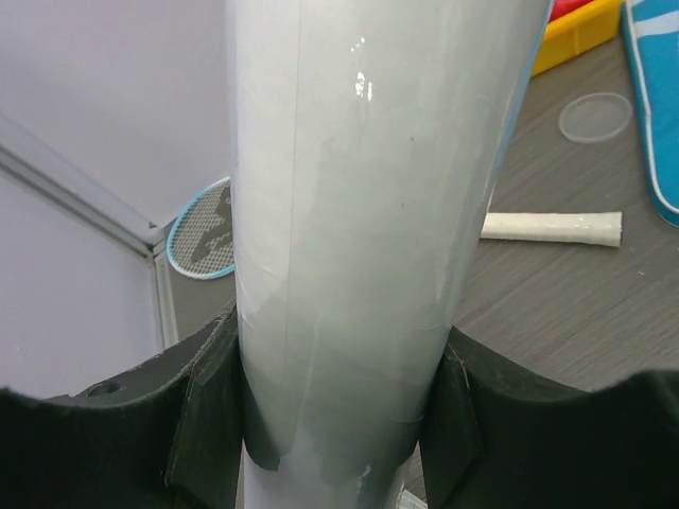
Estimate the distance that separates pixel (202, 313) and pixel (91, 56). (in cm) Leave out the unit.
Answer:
39.1
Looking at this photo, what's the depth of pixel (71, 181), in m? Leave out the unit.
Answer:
0.666
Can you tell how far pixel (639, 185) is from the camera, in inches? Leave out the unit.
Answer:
14.9
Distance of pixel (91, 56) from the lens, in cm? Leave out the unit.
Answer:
57.5
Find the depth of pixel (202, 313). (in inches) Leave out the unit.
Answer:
22.7
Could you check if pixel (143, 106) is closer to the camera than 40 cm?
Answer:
Nope
